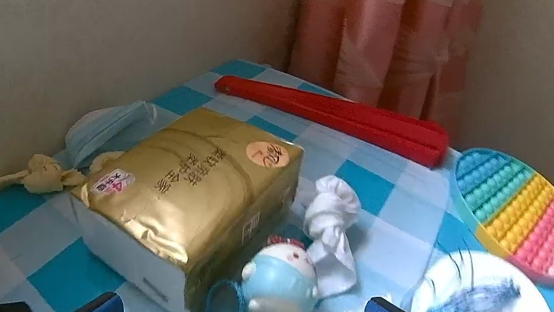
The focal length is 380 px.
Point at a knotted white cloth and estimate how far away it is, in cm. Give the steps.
Pixel: (331, 226)
Edges: (328, 297), (333, 175)
Size in the image = sqrt((333 - 328)**2 + (297 - 175)**2) = 122 px
True size ~ 9.0 cm
Depth = focal length * true size / size in the image = 380 * 9.0 / 122 = 28.0 cm
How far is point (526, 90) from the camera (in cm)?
79.7
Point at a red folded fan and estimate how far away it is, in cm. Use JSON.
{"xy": [334, 114], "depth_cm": 40.4}
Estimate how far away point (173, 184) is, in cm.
22.3
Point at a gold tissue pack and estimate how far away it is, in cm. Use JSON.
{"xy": [187, 193], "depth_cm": 21.9}
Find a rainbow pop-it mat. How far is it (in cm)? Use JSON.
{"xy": [519, 212], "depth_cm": 32.5}
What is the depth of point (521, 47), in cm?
74.4
